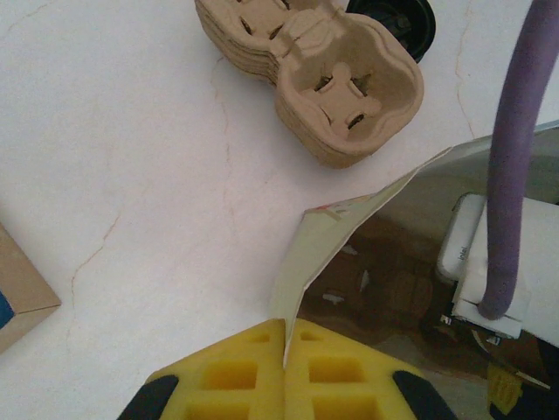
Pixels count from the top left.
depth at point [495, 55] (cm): 38.1
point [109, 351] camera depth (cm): 30.8
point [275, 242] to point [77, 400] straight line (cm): 22.4
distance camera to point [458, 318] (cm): 12.8
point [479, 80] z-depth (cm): 37.5
